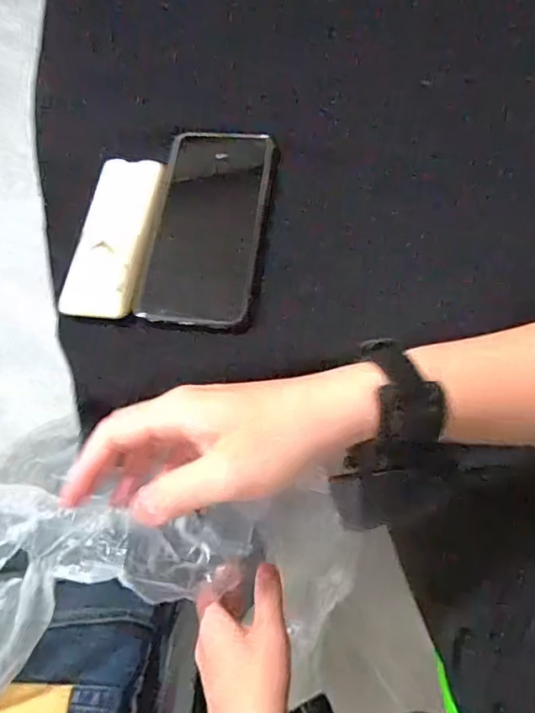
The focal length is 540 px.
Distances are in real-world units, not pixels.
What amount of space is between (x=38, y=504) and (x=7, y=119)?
51.54 inches

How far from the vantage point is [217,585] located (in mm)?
449

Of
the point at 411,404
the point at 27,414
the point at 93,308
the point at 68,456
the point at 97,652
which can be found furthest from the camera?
the point at 27,414

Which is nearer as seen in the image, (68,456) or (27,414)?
(68,456)

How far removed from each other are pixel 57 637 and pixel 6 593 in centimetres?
9.6

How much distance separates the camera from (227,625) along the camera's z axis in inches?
16.08

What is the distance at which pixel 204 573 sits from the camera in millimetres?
451

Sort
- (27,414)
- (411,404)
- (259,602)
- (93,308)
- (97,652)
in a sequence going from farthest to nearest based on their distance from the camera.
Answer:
(27,414) > (97,652) > (259,602) > (93,308) > (411,404)

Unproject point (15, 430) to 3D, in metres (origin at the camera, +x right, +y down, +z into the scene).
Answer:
(-0.529, 0.155, 1.143)

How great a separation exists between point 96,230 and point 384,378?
0.749 ft

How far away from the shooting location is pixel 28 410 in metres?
1.153

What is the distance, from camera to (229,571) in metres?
0.463

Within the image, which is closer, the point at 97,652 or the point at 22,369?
the point at 97,652

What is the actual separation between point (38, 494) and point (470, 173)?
54.5 cm

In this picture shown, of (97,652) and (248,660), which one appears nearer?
(248,660)

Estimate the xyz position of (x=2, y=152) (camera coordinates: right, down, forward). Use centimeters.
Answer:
(-66.1, -51.0, 136.0)

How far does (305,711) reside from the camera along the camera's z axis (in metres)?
0.399

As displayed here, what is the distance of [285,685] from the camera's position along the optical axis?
0.374 meters

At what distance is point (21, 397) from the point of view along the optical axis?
1168 mm

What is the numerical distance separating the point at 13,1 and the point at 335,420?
1.825m

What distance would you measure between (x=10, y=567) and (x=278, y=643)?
21.8 cm

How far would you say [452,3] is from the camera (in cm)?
63.1

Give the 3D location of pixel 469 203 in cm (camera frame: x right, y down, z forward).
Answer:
(22.6, -17.0, 60.6)
